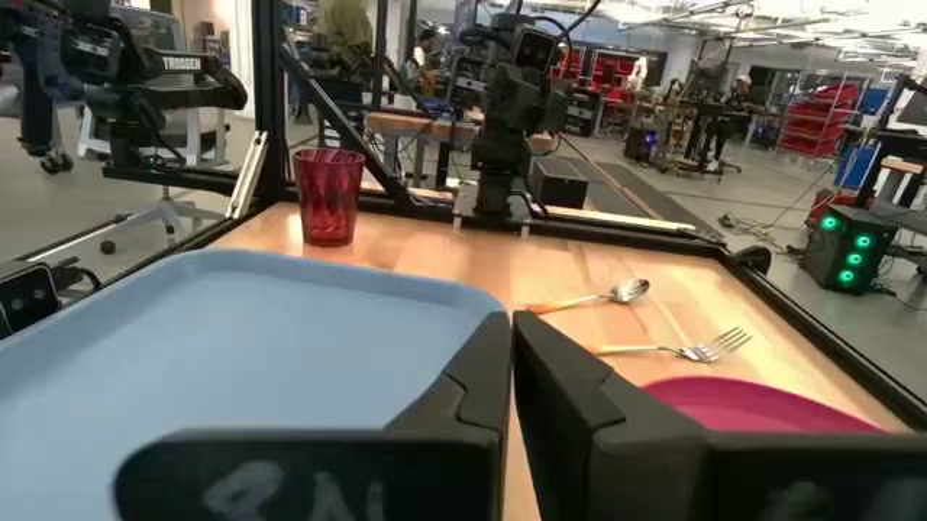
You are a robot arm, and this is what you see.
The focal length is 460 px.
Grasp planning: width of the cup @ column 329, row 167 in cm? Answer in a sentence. From the image, the width of the cup @ column 329, row 167 is estimated at 7.2 centimeters.
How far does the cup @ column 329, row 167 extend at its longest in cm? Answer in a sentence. The longest measurement of the cup @ column 329, row 167 is around 13.0 centimeters.
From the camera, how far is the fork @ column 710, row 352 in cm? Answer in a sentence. Looking through the camera, the fork @ column 710, row 352 is about 46.7 centimeters away.
